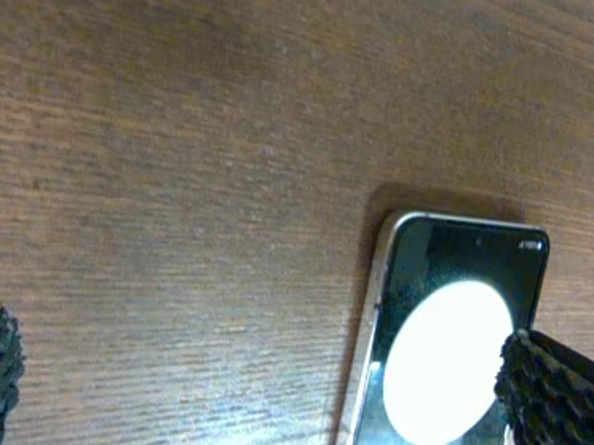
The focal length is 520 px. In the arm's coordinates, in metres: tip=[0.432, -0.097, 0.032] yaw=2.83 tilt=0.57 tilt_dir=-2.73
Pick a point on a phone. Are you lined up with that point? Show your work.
Phone: at (455, 279)
Where the gripper would land: (194, 287)
Offset right in the picture ≈ 0.084 m
Offset up in the picture ≈ -0.007 m
Picture right, in the arm's axes = (cos(yaw), sin(yaw)) = (cos(2.83), sin(2.83)) = (-0.952, 0.307)
Picture up, in the arm's axes = (-sin(yaw), cos(yaw)) = (-0.307, -0.952)
Move = offset right × picture right + offset up × picture up = 0.084 × (-0.952, 0.307) + (-0.007) × (-0.307, -0.952) = (-0.078, 0.032) m
Target = tip + move = (0.432, -0.097) + (-0.078, 0.032) = (0.354, -0.065) m
Distance to move = √((-0.078)² + 0.032²) = 0.084 m
Lined up (within 0.02 m)? 0.084 ≥ 0.02, so no
